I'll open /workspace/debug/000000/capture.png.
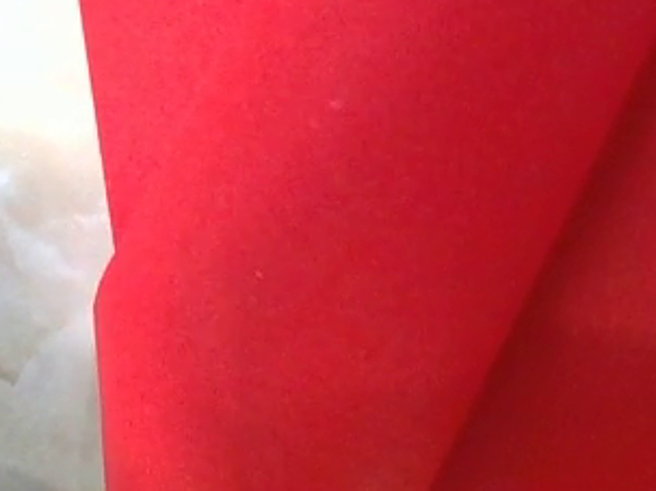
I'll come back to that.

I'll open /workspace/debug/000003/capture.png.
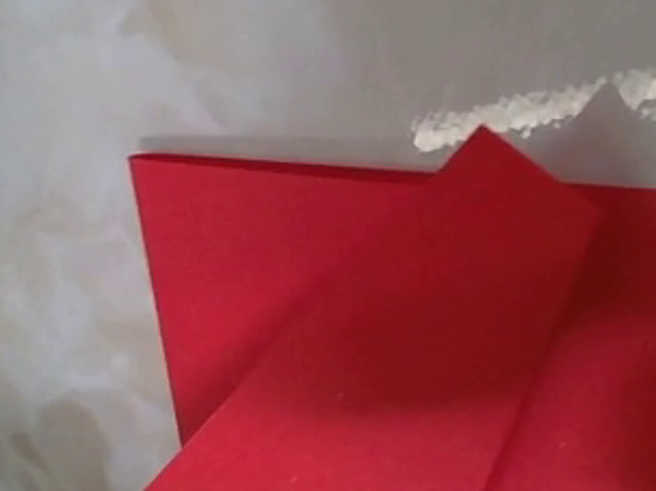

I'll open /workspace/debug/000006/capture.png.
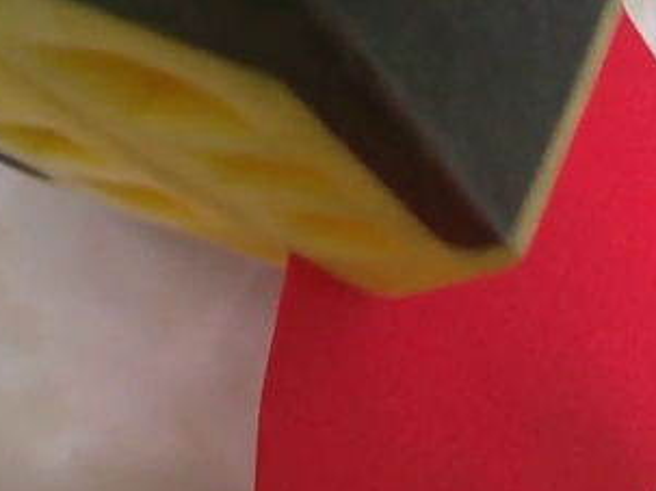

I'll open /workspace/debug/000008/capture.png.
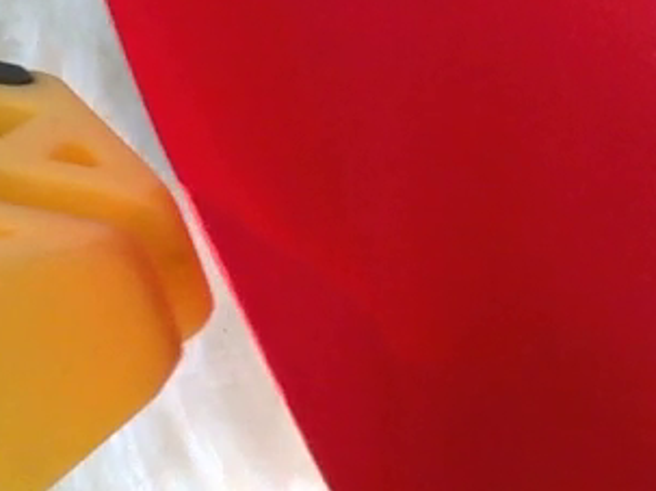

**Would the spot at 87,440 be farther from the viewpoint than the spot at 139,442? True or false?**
False

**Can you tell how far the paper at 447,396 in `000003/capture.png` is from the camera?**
The paper at 447,396 in `000003/capture.png` sits about 11.1cm away.

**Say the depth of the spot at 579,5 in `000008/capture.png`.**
Looks like 8.1cm.

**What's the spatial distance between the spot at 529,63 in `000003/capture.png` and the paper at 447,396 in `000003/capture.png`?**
It comes to 4.4cm.

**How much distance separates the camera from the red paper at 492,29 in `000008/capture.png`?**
That's 8.9cm.

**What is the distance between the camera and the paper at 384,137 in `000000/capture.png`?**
Approximately 8.0cm.

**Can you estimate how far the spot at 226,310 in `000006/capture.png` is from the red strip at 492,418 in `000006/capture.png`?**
Straight line: 4.7cm.

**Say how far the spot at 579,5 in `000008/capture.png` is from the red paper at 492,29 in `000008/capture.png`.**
Looks like 1.1cm.

